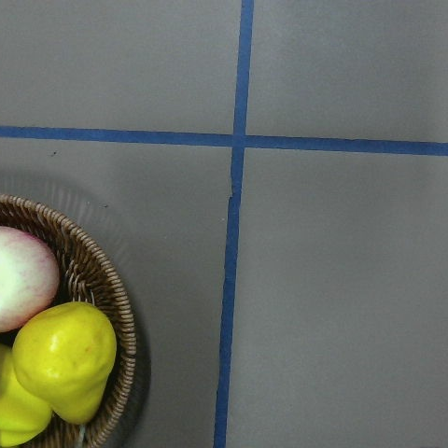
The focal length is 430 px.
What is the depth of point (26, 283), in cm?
30.4
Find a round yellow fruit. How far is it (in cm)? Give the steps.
Position in the image: (63, 358)
Endpoints: (27, 322), (106, 384)
Apparent span = sqrt((106 - 27)^2 + (384 - 322)^2) = 100 px
Physical span ≈ 7.1 cm
Depth = focal length * physical span / apparent span = 430 * 7.1 / 100 = 30.5 cm
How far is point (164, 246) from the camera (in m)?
0.361
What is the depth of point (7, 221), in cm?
35.0
